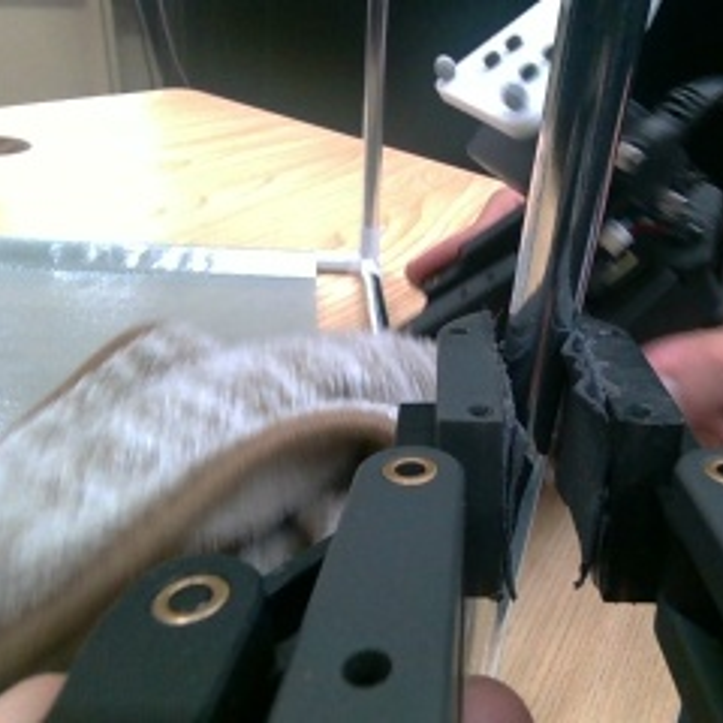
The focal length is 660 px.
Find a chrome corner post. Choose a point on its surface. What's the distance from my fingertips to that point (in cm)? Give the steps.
Where the fingertips would meet: pixel (519, 405), depth: about 11.4 cm
Chrome corner post: pixel (576, 179), depth: about 9.2 cm
Ahead = object depth - fingertip depth = 9.2 - 11.4 = -2.2 cm
Right of the fingertips: about 0.6 cm
Down from the fingertips: about -3.3 cm
Total distance = sqrt(ahead^2 + right^2 + down^2) = sqrt((-2.2)^2 + 0.6^2 + (-3.3)^2) = 4.0 cm
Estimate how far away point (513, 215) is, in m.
0.22
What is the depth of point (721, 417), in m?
0.21
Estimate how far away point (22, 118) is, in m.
0.51
